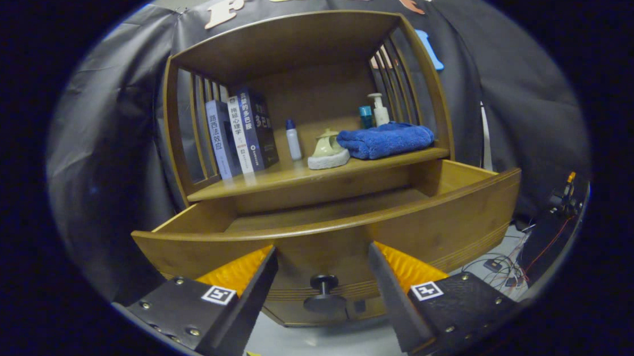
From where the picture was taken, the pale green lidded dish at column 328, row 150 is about 33.7 cm away.
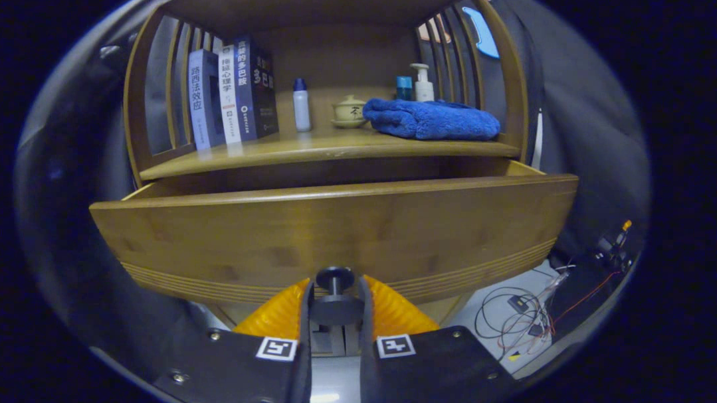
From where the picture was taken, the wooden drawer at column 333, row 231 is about 14.0 cm away.
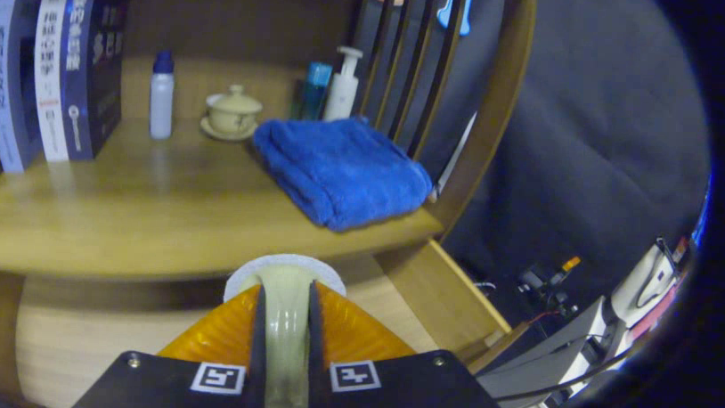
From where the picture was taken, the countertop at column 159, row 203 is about 22.5 cm away.
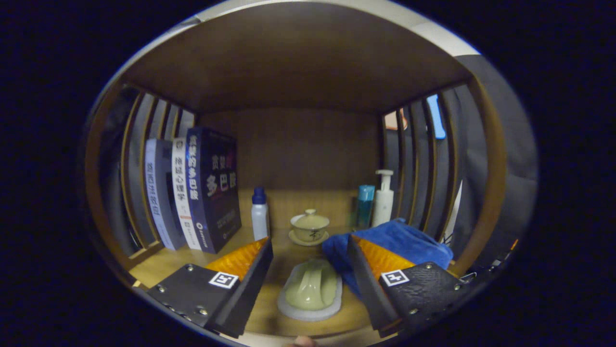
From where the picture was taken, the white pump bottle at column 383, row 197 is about 33.3 cm away.
